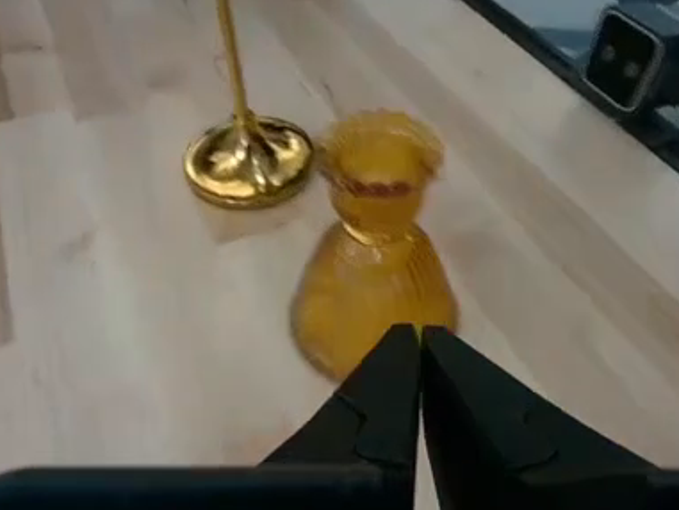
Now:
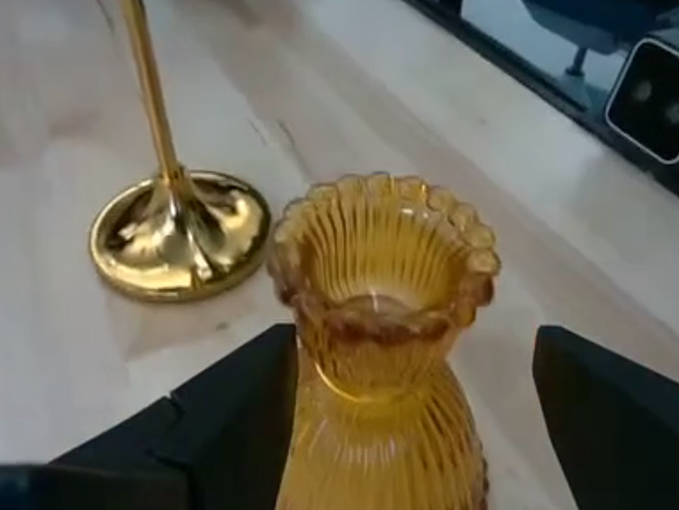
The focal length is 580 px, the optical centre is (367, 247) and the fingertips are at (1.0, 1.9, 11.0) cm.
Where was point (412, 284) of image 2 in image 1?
[398, 171]
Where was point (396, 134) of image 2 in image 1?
[411, 87]
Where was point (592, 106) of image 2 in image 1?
[575, 64]
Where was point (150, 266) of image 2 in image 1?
[229, 180]
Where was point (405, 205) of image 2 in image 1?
[395, 128]
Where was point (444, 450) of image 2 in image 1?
[421, 284]
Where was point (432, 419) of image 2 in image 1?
[414, 264]
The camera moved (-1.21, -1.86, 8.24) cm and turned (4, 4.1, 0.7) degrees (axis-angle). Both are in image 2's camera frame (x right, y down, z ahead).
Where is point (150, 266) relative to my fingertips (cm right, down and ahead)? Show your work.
In image 1: (229, 180)
Lens distortion: small
Without the rotation = (229, 180) rotated by (-4, -4.1, -0.7) degrees = (185, 222)
Disparity in y = 222 - 266 = -44 px
Pixels from centre = 222 - 247 = -25 px
Depth = (focal length · move down - pixels from centre · move ahead) / disparity = (580 · (-1.86) - (-25) · 8.24) / (-44) = (-1078.8 - (-206)) / (-44) = -872.8 / (-44) = 19.8 cm
Right of the camera = (x - centre x) · depth / focal length = (150 - 367) · 19.8 / 580 = -7.4 cm
Down from the camera = (y - centre y) · depth / focal length = (266 - 247) · 19.8 / 580 = 0.6 cm
From the fingertips = (right, down, depth) - fingertips = (-7.4, 0.6, 19.8) - (1.0, 1.9, 11.0) = (-8.4, -1.3, 8.8) cm
Between the fingers? no
